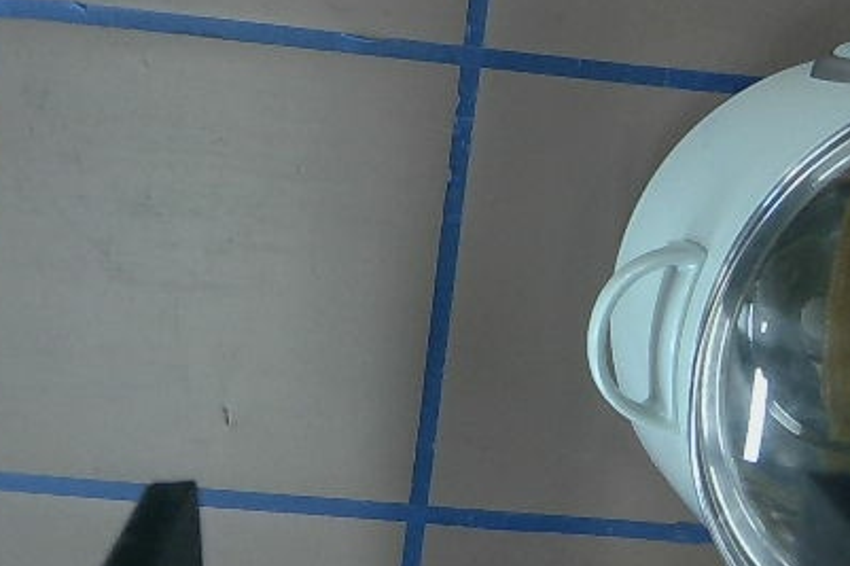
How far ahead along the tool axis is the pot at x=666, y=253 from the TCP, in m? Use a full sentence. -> The gripper's remaining advance to be level with the pot at x=666, y=253 is 0.223 metres.
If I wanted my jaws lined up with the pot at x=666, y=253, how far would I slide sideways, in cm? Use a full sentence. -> The sideways correction needed to align the end effector with the pot at x=666, y=253 is 8.6 centimetres to the right.
